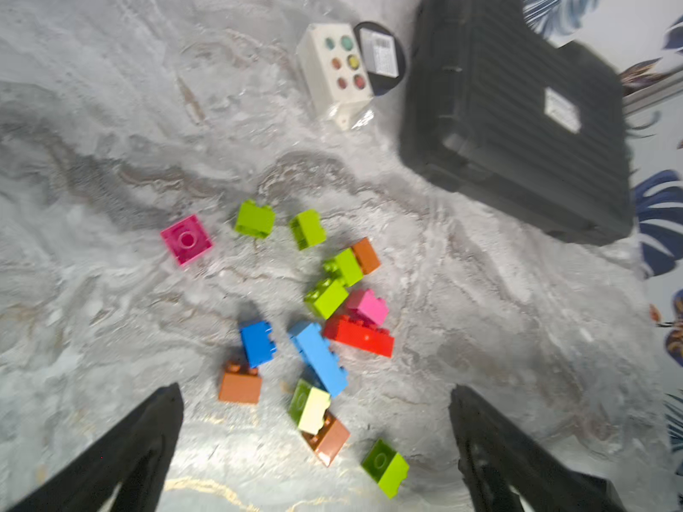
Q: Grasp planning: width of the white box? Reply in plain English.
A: The white box is approximately 0.069 m in width.
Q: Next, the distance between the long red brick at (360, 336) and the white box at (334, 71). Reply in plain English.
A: The distance separating the long red brick and the white box is roughly 0.259 m.
